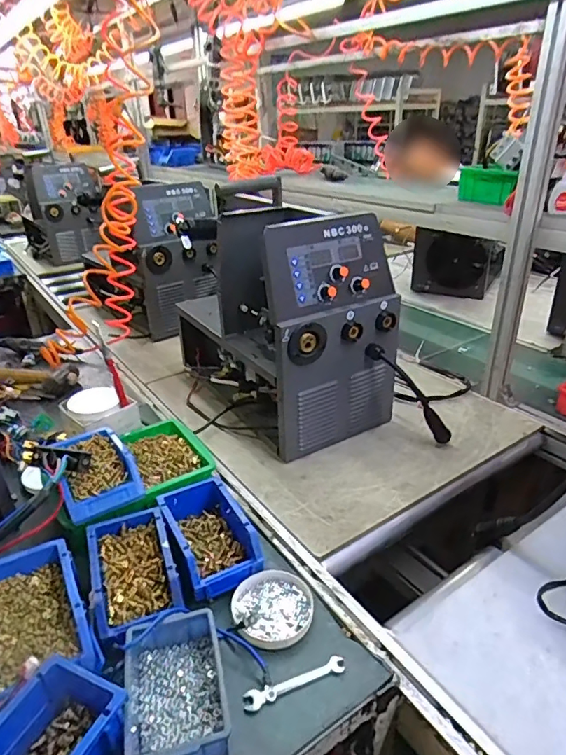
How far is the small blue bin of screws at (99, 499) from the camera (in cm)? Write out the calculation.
Opposite edges: (80, 434), (109, 513)
Real span across the line of sight ≈ 13.1 cm
Span in pixels = √((109 − 80)² + (513 − 434)²) = 84 px
Focal length ≈ 500 px
Depth = focal length × real span ÷ span in pixels = 500 × 13.1 ÷ 84 = 78.0 cm
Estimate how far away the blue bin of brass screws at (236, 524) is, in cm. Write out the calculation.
Opposite edges: (192, 484), (231, 591)
Real span across the line of sight ≈ 16.6 cm
Span in pixels = √((231 − 192)² + (591 − 484)²) = 114 px
Depth = focal length × real span ÷ span in pixels = 500 × 16.6 ÷ 114 = 72.8 cm
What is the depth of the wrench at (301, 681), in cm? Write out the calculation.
Opposite edges: (243, 706), (344, 660)
Real span across the line of sight ≈ 12.8 cm
Span in pixels = √((344 − 243)² + (706 − 660)²) = 111 px
Depth = focal length × real span ÷ span in pixels = 500 × 12.8 ÷ 111 = 57.7 cm
